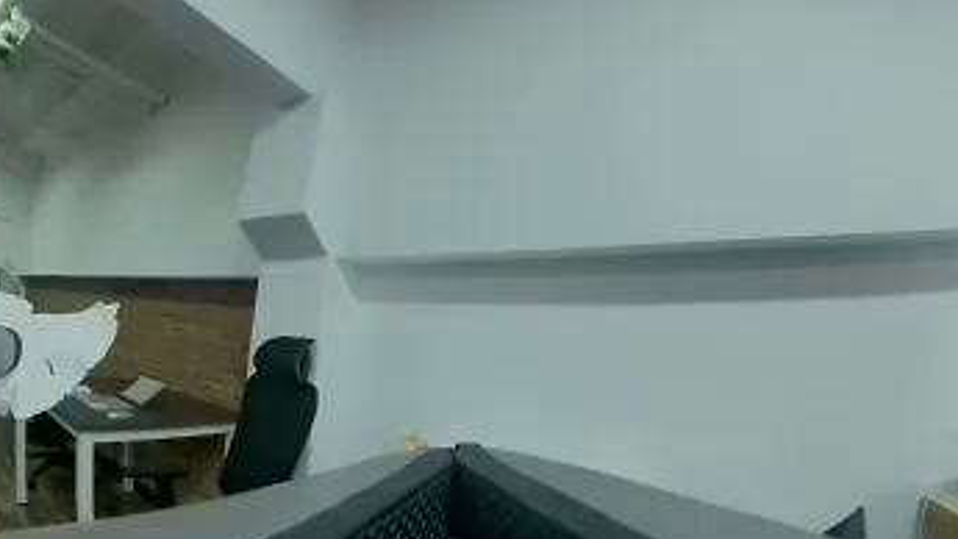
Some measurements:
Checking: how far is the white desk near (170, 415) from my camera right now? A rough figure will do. 1592 millimeters
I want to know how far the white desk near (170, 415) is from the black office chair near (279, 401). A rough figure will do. 754 millimeters
